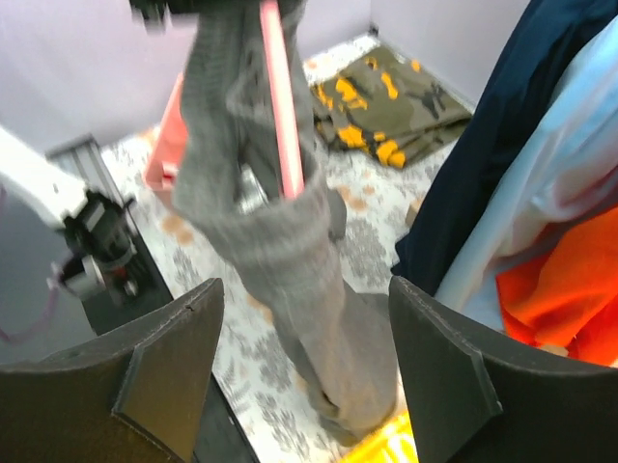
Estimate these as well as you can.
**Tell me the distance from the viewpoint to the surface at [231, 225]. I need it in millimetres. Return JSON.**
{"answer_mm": 187}

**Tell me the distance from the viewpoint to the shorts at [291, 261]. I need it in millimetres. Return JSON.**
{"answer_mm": 190}

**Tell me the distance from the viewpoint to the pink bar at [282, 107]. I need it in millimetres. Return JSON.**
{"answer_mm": 205}

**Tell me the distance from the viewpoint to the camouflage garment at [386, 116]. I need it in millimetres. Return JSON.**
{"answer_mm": 749}

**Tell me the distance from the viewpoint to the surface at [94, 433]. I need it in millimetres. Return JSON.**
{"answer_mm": 63}

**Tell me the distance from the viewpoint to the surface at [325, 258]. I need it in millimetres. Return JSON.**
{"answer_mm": 199}

